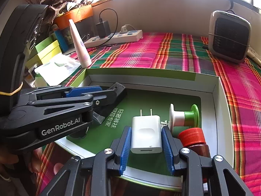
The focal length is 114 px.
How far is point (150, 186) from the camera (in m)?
0.069
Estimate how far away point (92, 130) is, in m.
0.146
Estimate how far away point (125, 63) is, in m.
0.254
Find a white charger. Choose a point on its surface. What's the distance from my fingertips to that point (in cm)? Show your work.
Where the fingertips would meet: pixel (146, 132), depth ≈ 12.9 cm
White charger: pixel (146, 134), depth ≈ 11.3 cm
Forward = object depth - fingertip depth = 11.3 - 12.9 = -1.6 cm
Right of the fingertips ≈ 0.0 cm
Down from the fingertips ≈ -0.2 cm
Distance = √(forward² + right² + down²) = √((-1.6)² + 0.0² + (-0.2)²) = 1.6 cm
